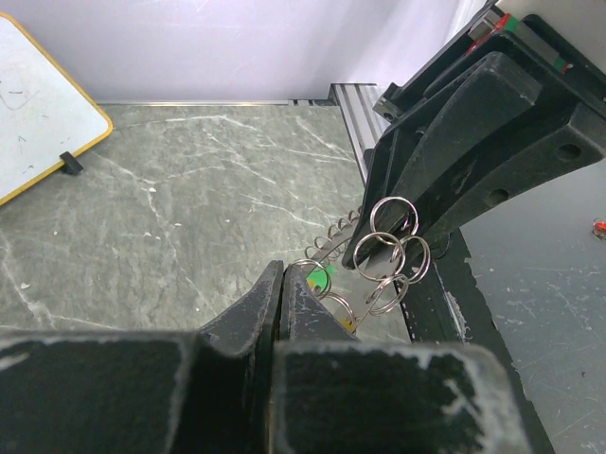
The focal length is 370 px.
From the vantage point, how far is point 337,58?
68.9 cm

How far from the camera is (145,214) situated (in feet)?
1.67

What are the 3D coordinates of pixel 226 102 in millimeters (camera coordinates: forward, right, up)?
(671, -137, 230)

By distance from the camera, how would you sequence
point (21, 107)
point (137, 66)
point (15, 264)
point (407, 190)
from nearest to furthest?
1. point (407, 190)
2. point (15, 264)
3. point (21, 107)
4. point (137, 66)

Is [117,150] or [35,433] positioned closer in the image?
[35,433]

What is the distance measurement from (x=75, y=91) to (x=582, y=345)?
77.8 centimetres

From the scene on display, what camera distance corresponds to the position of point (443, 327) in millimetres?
457

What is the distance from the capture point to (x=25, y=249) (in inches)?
18.08

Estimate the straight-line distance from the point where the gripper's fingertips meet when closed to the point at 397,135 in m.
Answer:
0.10

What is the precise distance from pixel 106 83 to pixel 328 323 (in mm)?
734

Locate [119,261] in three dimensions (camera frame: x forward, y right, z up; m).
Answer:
(0.464, -0.229, -0.040)

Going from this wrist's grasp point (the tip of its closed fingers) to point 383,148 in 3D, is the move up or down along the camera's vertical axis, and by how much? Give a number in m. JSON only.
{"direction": "up", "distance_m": 0.066}

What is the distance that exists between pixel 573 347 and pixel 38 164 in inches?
29.08

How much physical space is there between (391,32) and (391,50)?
34 mm

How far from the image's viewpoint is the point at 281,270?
0.14 m

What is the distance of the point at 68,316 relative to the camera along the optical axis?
417 mm

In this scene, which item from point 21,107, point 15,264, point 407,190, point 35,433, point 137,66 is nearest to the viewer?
point 35,433

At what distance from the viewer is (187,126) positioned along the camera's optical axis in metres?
0.62

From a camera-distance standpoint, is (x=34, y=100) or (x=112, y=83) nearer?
(x=34, y=100)

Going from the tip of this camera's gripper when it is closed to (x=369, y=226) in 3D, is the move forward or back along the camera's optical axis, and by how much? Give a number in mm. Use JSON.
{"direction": "forward", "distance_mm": 38}

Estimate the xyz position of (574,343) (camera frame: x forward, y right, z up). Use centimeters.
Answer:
(46.4, 34.4, -14.5)

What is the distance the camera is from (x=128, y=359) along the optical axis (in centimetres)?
3.3

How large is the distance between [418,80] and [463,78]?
1.97 inches

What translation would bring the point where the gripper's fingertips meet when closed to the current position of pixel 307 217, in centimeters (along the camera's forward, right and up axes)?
(38.8, 0.6, 3.7)

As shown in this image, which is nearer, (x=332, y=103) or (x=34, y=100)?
(x=34, y=100)

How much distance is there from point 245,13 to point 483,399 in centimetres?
68.6

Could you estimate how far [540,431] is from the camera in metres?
0.40
